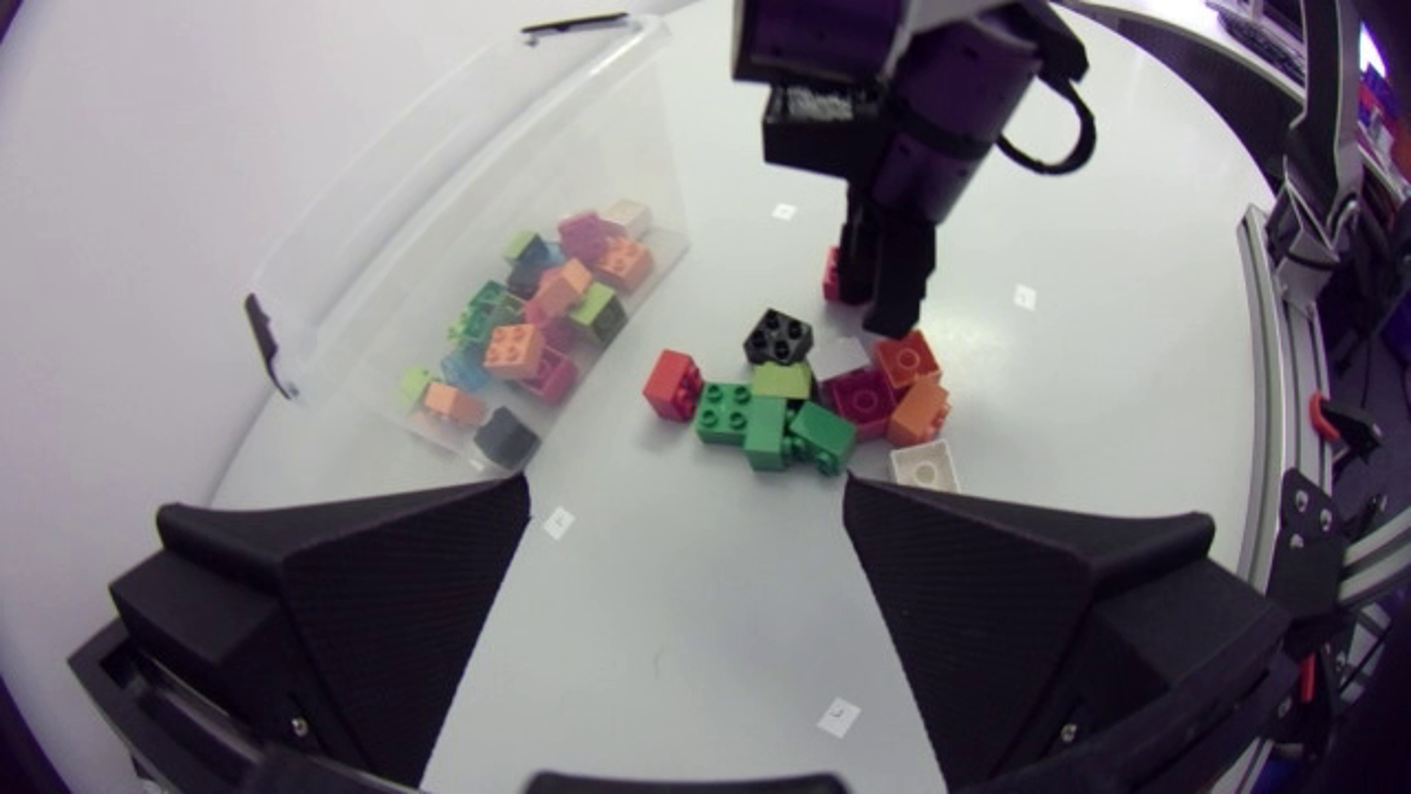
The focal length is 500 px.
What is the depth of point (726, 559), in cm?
25.6
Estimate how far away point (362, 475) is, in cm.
35.9
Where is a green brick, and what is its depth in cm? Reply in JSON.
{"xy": [722, 411], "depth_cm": 28.2}
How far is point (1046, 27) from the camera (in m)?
0.112
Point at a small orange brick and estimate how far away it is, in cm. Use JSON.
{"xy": [457, 406], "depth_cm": 24.9}
